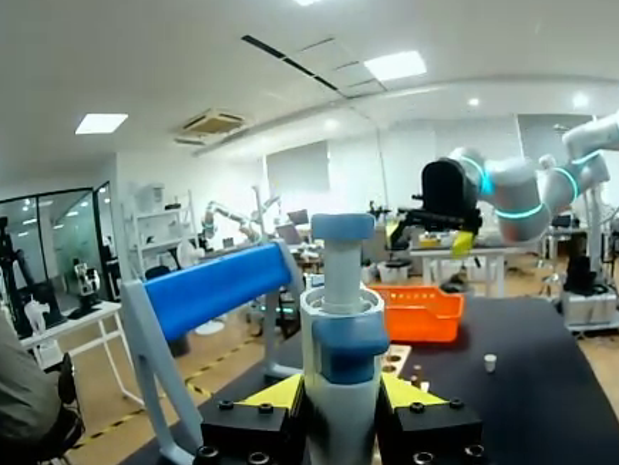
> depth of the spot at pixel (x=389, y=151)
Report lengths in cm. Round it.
~545 cm
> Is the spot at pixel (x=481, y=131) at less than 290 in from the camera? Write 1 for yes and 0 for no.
1
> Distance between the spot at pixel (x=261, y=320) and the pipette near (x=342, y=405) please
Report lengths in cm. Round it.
~316 cm
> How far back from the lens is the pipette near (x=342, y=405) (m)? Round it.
~0.08 m
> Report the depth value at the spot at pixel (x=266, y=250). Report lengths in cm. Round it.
~47 cm
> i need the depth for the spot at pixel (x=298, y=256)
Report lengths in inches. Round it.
~88 in
